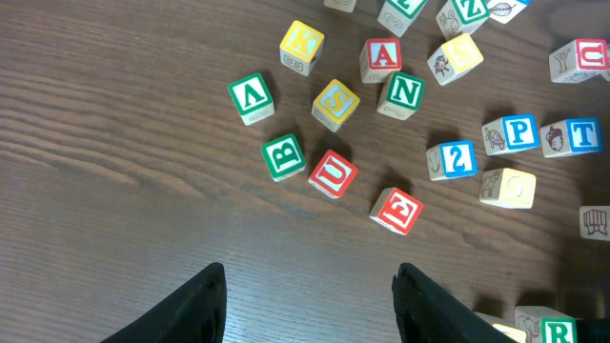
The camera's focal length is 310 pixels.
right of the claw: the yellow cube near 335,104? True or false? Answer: true
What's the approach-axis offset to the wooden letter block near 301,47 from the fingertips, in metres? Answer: approx. 0.218 metres
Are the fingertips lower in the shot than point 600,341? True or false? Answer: false
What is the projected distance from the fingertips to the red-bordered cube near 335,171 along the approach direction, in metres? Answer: approx. 0.160 metres
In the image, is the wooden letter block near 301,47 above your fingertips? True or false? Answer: true
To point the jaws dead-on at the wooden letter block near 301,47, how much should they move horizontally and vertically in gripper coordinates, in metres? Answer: left by 0.005 metres / up by 0.051 metres
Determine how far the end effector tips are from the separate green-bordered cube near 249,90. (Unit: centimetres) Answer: approx. 20.1 centimetres
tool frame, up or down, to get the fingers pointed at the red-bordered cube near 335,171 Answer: down
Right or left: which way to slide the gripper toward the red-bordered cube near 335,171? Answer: right
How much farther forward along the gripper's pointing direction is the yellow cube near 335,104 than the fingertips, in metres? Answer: approx. 0.192 metres
